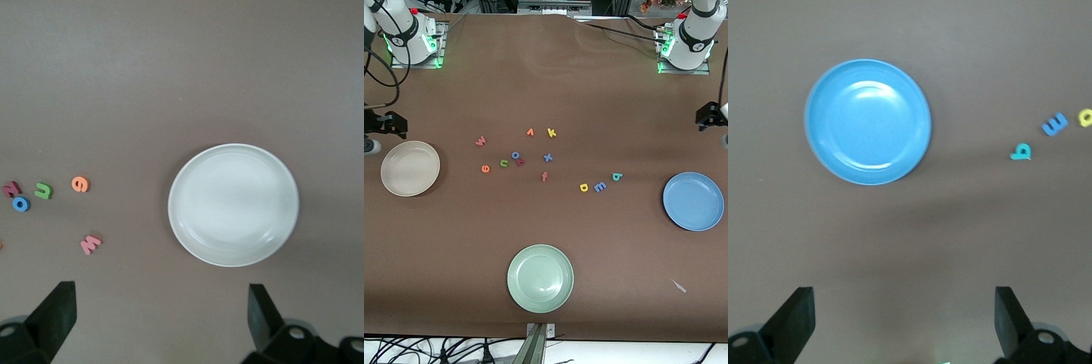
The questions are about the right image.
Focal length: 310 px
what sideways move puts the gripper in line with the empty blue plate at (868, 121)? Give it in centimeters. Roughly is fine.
8 cm to the left.
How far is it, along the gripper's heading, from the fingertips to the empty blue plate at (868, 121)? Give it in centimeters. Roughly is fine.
35 cm.
